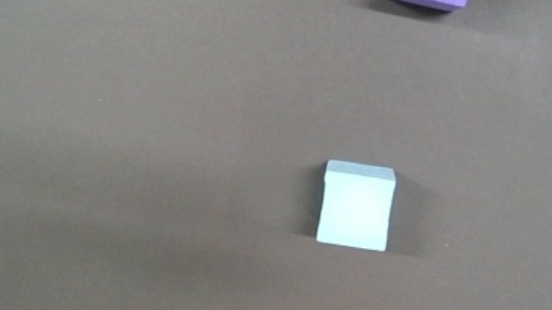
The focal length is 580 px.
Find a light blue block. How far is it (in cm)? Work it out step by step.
Pixel: (357, 200)
Edge pixels: (324, 200), (389, 210)
Span in the image = sqrt((389 - 324)**2 + (210 - 200)**2) = 66 px
True span ~ 5.5 cm
Depth = focal length * true span / span in the image = 580 * 5.5 / 66 = 48.3 cm
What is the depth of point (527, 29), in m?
0.49
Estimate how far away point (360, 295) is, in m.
0.57
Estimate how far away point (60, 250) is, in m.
0.60
